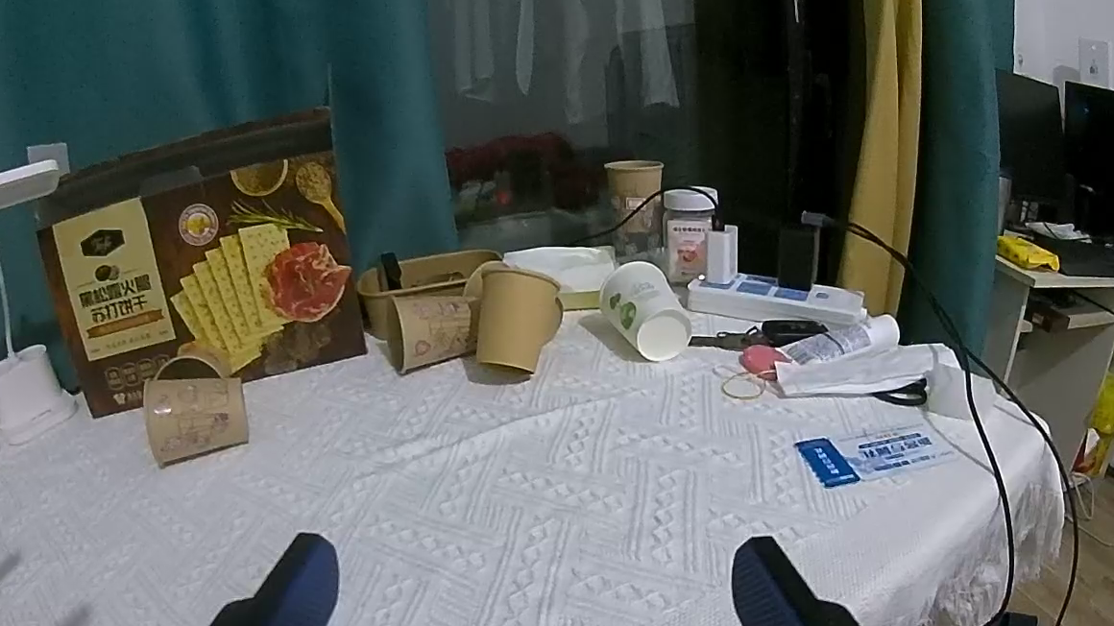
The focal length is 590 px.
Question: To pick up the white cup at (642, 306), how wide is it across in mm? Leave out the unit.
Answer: 61

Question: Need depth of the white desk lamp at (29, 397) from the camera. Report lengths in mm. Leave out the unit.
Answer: 495

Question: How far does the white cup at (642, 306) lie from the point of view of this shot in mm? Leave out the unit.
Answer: 515

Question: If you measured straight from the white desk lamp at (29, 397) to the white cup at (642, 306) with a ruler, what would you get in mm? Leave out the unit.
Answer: 682

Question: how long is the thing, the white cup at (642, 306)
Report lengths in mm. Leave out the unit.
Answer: 99

